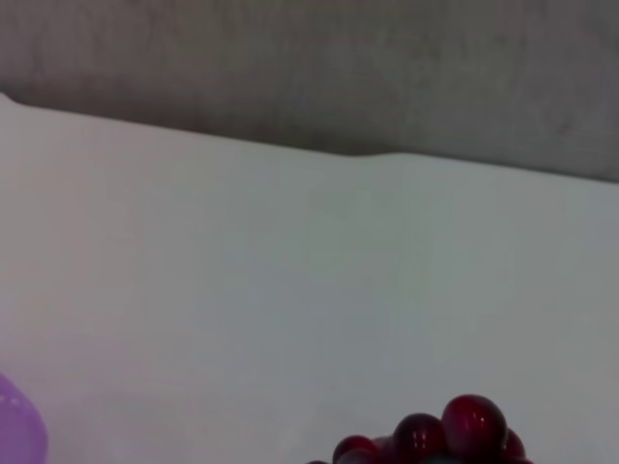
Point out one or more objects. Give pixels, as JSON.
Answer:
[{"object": "plate", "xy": [14, 429]}]

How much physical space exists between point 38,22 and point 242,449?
0.467 metres

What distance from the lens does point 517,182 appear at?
48.8 centimetres

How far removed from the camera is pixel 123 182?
1.481 ft

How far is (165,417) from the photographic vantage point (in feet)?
0.884

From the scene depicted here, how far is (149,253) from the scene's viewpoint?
376 mm

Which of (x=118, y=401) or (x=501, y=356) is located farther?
(x=501, y=356)

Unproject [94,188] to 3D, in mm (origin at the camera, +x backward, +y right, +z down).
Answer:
(-440, -165, -33)

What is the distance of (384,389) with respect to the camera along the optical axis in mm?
292

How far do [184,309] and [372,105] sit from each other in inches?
10.28

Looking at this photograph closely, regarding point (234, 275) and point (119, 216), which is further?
point (119, 216)

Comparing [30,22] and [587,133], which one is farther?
[30,22]

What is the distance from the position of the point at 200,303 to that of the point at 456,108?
0.903 ft

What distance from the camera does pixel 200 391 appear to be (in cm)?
28.4

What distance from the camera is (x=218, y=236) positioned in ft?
1.305

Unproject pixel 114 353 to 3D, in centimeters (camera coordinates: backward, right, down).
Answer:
(-30.1, -10.3, 6.1)

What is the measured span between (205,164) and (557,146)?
28.9cm

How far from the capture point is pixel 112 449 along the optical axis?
0.831 feet
